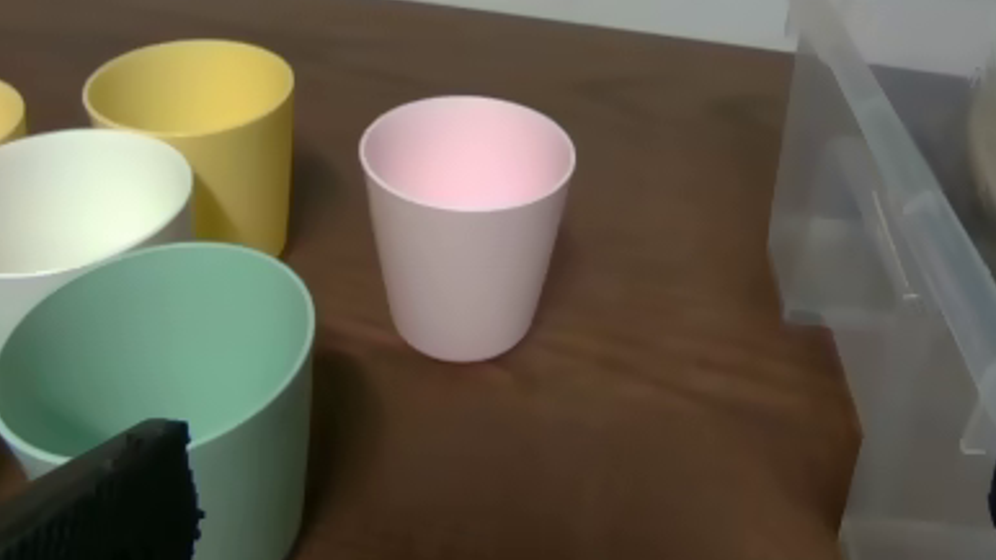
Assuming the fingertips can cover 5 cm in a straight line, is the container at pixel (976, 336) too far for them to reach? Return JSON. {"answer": true}
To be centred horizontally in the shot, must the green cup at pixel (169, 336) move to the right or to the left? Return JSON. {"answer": "right"}
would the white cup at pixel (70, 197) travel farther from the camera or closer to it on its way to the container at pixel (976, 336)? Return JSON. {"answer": "closer"}
